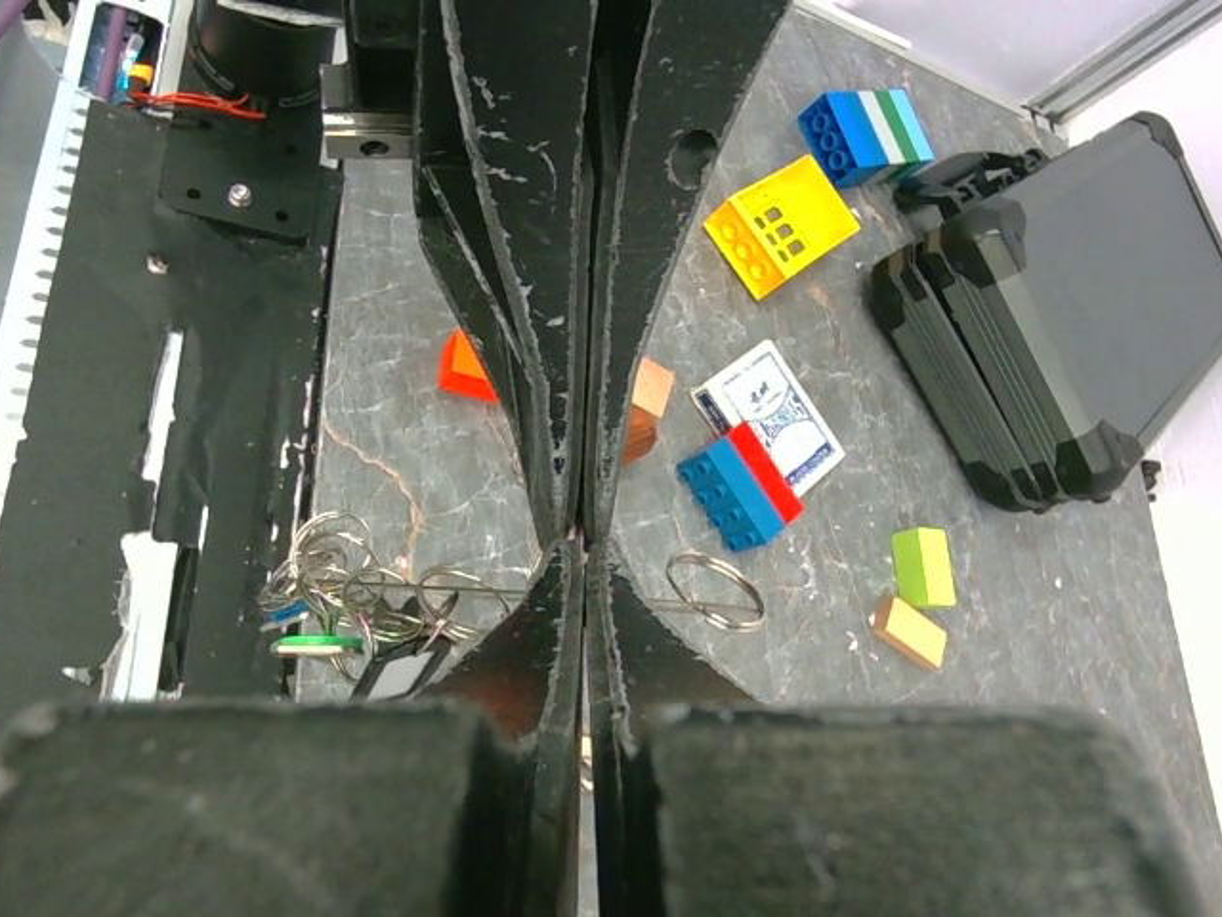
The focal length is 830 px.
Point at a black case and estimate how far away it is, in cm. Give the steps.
Position in the image: (1074, 277)
Edge pixels: (1002, 187), (1146, 448)
Apparent span = sqrt((1146 - 1002)^2 + (448 - 187)^2) = 298 px
True span: about 20.3 cm
Distance = focal length * true span / apparent span = 830 * 20.3 / 298 = 56.5 cm
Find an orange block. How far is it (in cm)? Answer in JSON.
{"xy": [461, 383], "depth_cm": 42.5}
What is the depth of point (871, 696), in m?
0.510
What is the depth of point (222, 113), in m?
0.407
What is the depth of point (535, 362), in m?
0.143
